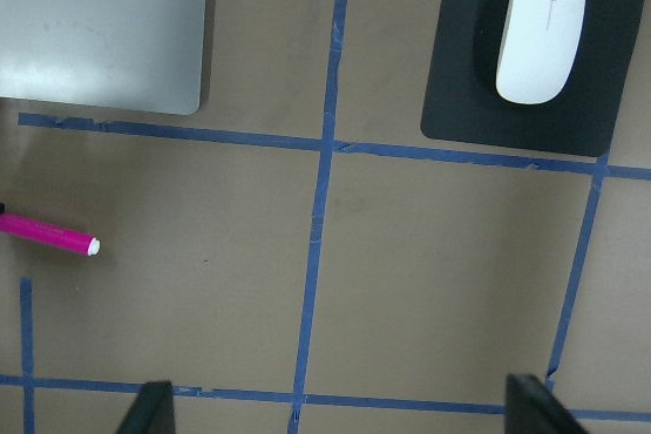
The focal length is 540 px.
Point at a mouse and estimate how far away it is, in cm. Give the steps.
Location: (542, 32)
Edge pixels: (504, 23), (580, 38)
Size in the image = √((580 - 504)² + (38 - 23)²) = 77 px
True size ≈ 6.0 cm
Depth = focal length × true size / size in the image = 540 × 6.0 / 77 = 42.1 cm
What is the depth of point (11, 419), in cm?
49.6
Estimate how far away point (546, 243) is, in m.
0.48
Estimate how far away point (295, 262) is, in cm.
47.1
